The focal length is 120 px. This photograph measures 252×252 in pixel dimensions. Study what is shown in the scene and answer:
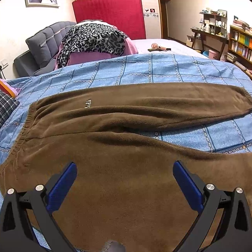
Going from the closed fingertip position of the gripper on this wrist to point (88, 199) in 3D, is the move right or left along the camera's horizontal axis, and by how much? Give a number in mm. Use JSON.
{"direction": "left", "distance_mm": 65}

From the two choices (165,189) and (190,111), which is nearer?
(165,189)

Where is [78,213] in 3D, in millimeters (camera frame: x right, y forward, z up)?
(-85, 158, -158)

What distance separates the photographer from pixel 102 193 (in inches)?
7.32

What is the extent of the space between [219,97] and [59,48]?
1636mm

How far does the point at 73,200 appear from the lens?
17.5 centimetres

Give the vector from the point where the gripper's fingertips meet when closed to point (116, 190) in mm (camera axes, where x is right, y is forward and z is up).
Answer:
(-15, 59, -77)

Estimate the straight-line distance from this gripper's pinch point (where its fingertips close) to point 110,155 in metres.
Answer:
0.109

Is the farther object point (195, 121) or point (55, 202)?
point (195, 121)

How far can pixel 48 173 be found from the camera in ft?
0.689

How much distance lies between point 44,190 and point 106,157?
0.173 metres

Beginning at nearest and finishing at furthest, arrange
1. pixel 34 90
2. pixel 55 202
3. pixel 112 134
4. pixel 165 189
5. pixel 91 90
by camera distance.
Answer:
pixel 55 202
pixel 165 189
pixel 112 134
pixel 91 90
pixel 34 90

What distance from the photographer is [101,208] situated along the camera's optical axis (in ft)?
0.549

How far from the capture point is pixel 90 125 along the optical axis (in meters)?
0.275

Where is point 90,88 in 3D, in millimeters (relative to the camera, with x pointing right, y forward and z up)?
(-130, 408, 138)

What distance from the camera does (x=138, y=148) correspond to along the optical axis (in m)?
0.238

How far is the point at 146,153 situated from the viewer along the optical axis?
0.230m

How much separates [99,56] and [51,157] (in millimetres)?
885

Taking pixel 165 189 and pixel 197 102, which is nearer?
pixel 165 189

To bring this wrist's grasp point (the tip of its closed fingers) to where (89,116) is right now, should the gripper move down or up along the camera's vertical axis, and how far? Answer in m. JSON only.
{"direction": "up", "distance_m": 0.061}

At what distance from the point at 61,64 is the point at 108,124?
1082mm

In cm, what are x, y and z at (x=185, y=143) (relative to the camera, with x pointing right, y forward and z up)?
(13.5, 24.3, -3.9)

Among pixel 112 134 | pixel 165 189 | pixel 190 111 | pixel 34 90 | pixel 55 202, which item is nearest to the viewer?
pixel 55 202

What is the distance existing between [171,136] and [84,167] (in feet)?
0.659

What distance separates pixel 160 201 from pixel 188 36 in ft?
13.467

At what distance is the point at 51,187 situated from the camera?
2.59 inches

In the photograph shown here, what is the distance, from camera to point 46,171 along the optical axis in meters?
0.213
